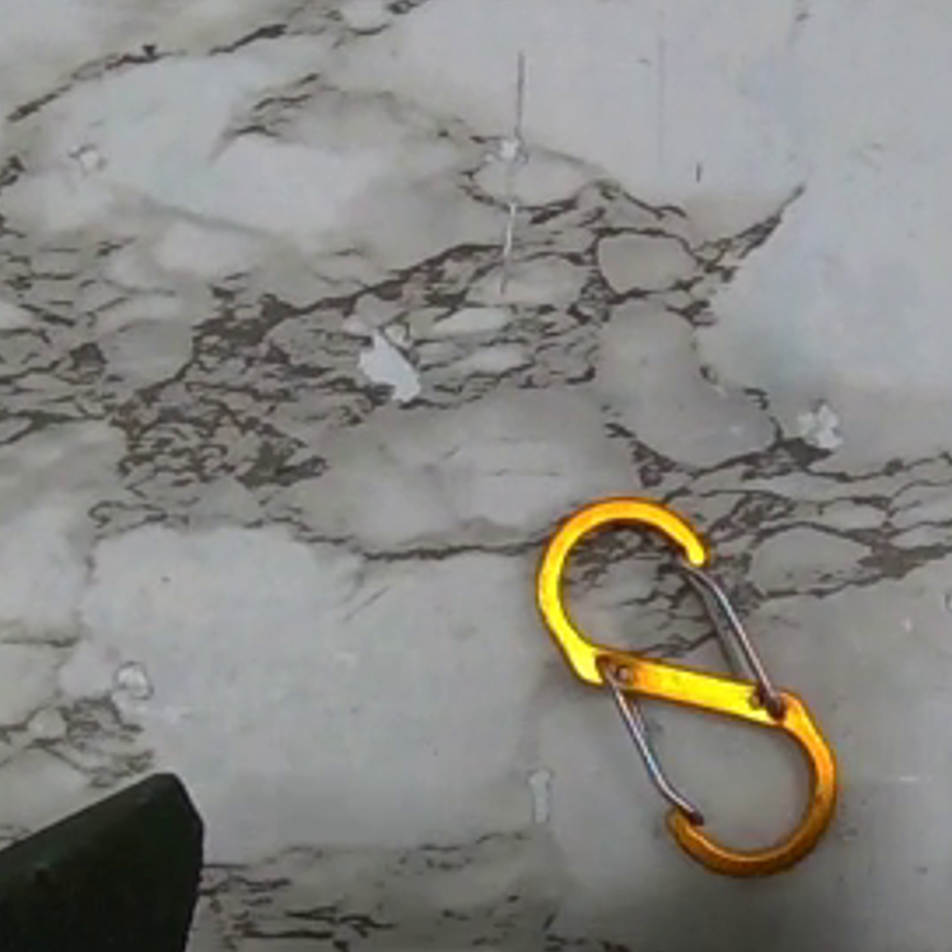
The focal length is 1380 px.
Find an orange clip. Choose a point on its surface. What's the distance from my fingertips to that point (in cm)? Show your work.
Where the fingertips would meet: at (593, 806), depth ≈ 14.9 cm
Orange clip: at (754, 701), depth ≈ 17.2 cm
Ahead = object depth - fingertip depth = 17.2 - 14.9 = 2.3 cm
Right of the fingertips ≈ 1.9 cm
Down from the fingertips ≈ -1.0 cm
Distance = √(ahead² + right² + down²) = √(2.3² + 1.9² + (-1.0)²) = 3.1 cm
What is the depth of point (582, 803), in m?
0.173
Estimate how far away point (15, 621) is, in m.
0.168
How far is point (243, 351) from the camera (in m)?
0.172
